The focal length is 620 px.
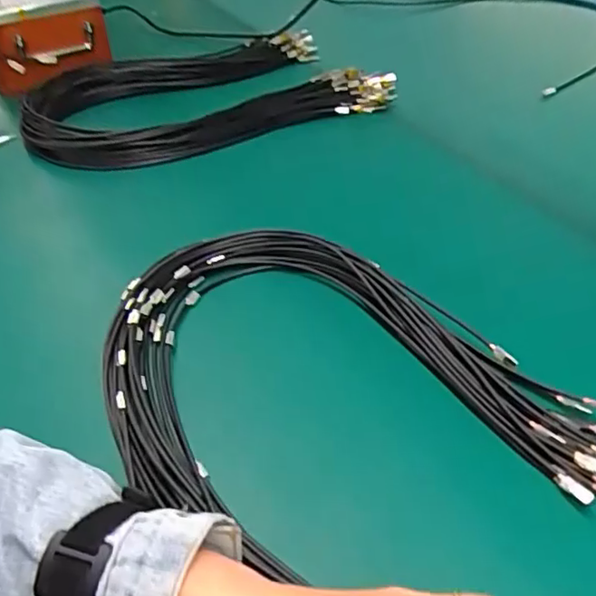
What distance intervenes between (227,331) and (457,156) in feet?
1.76

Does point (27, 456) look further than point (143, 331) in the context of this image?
No

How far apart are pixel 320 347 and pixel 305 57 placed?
660mm

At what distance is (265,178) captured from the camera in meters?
1.01

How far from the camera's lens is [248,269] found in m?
0.58

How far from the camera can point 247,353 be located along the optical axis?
545 mm

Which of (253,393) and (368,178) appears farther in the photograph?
(368,178)

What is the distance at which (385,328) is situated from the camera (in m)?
0.52

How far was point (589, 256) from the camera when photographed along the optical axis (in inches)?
42.99

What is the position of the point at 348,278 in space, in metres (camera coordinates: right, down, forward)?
(0.046, -0.018, 0.560)

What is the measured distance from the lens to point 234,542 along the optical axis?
330 mm

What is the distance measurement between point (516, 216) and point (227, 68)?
0.53 m

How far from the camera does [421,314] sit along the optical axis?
0.50 metres

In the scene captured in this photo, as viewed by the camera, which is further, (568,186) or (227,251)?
(568,186)

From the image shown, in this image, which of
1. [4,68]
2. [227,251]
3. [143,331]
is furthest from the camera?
[4,68]

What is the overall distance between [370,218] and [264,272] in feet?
1.74

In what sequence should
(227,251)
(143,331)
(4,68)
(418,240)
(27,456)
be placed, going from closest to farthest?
1. (27,456)
2. (143,331)
3. (227,251)
4. (4,68)
5. (418,240)

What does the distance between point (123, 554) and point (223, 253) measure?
33.6 cm

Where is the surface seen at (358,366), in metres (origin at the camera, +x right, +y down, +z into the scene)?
(0.051, 0.058, 0.523)

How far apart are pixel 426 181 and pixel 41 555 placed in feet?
2.66

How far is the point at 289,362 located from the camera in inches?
21.21

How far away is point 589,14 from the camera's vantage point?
1178 mm

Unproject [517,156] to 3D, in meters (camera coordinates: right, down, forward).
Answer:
(0.335, -0.216, 0.941)
